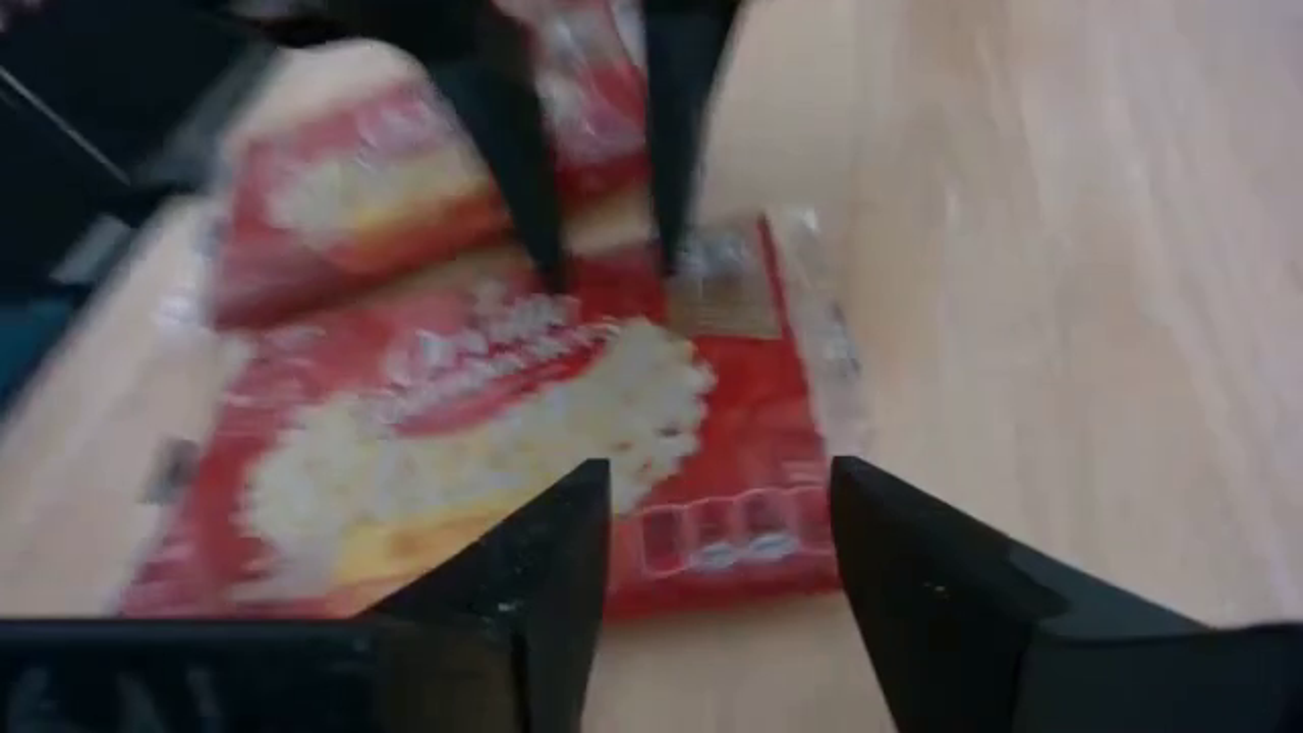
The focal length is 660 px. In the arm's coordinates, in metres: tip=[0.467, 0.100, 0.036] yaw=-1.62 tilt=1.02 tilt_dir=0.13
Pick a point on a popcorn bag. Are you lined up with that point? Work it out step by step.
Popcorn bag: pixel (428, 398)
Going straight down, the gripper lands at: (740, 528)
Offset right in the picture ≈ -0.076 m
Offset up in the picture ≈ 0.042 m
Picture right, in the arm's axes = (cos(yaw), sin(yaw)) = (cos(-1.62), sin(-1.62)) = (-0.049, -0.999)
Picture up, in the arm's axes = (-sin(yaw), cos(yaw)) = (0.999, -0.049)
Move = offset right × picture right + offset up × picture up = -0.076 × (-0.049, -0.999) + 0.042 × (0.999, -0.049) = (0.046, 0.074) m
New position = tip + move = (0.467, 0.100) + (0.046, 0.074) = (0.513, 0.174) m
Distance to move = √(0.046² + 0.074²) = 0.087 m
Lined up (within 0.02 m)? 0.087 ≥ 0.02, so no
